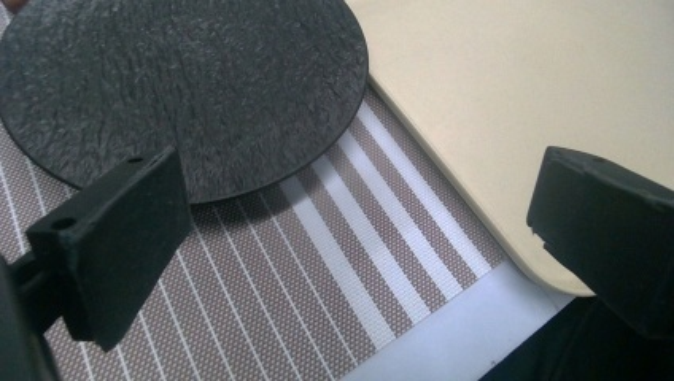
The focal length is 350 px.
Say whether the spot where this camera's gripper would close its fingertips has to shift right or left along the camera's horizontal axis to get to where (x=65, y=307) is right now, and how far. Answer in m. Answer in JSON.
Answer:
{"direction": "left", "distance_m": 0.050}

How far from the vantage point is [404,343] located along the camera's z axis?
0.563ft

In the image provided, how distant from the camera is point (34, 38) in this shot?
204 millimetres

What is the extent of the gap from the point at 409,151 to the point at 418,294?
0.089 m

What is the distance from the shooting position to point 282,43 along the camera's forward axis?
9.14 inches

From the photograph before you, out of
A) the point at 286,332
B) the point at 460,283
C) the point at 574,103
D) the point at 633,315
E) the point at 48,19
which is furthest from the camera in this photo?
the point at 574,103

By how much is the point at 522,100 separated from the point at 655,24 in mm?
187

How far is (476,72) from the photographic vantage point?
0.828ft

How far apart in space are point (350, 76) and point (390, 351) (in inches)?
6.20

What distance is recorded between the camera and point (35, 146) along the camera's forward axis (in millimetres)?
171

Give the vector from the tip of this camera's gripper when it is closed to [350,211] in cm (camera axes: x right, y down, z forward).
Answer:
(0.3, 1.7, 9.1)

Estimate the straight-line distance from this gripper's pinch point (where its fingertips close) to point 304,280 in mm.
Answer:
90

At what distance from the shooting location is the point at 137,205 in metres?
0.068

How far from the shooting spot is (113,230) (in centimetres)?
6.2

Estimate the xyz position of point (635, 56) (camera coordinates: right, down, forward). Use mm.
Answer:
(249, -113, 286)

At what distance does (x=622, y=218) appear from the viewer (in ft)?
0.221

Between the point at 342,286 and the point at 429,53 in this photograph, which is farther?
the point at 429,53

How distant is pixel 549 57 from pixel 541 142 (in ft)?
0.285

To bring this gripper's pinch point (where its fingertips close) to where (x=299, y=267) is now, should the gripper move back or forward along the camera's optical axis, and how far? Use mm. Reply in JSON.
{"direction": "forward", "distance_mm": 74}

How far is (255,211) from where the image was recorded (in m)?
0.192

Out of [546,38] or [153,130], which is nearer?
[153,130]

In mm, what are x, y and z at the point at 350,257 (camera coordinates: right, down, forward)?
(7, 36, 187)

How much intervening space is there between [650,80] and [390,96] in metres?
0.227

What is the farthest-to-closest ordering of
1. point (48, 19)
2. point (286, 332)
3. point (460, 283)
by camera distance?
point (48, 19) > point (460, 283) > point (286, 332)

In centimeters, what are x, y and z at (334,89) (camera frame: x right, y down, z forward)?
(-0.2, -6.2, 21.1)

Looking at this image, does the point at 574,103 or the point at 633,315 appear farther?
the point at 574,103

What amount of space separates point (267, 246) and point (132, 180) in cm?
12.0
